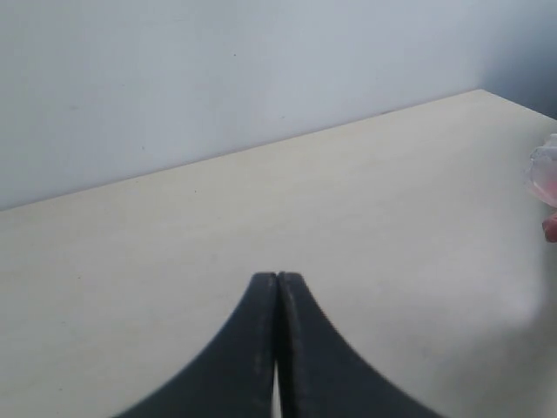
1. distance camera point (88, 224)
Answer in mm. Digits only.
565
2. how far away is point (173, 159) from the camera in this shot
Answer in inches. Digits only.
26.8
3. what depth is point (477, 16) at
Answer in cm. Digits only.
85.3
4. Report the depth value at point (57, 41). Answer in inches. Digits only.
20.2
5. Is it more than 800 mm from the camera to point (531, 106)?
Yes
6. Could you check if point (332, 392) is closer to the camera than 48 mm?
No
